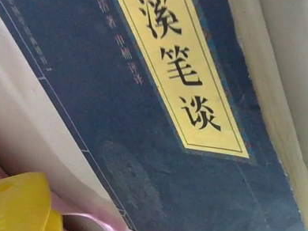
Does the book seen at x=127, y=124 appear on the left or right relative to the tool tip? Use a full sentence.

With respect to the fingers, the book seen at x=127, y=124 is located on the left.

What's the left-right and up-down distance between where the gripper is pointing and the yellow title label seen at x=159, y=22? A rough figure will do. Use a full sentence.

The sideways and vertical offset from the gripper's axis to the yellow title label seen at x=159, y=22 is 0.01 meters left and 0.04 meters up.

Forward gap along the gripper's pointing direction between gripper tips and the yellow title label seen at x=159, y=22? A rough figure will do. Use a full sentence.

To be level with the yellow title label seen at x=159, y=22, the gripper must still advance 0.03 meters.

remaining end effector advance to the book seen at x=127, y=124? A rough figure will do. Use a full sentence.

Counting only the direction the gripper points, the book seen at x=127, y=124 is ahead of the jaw tips by 0.05 meters.

